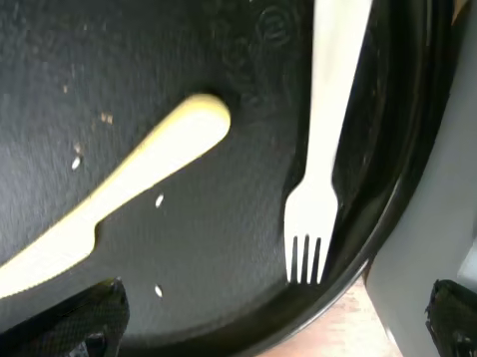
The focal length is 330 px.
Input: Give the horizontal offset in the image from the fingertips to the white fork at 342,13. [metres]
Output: Right: 0.024m.
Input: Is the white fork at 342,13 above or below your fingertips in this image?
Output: Above.
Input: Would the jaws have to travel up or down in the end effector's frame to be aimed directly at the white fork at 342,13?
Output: Up.
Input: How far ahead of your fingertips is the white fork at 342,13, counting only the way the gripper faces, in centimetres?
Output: 6.5cm.
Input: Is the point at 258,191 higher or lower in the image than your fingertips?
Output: Higher.
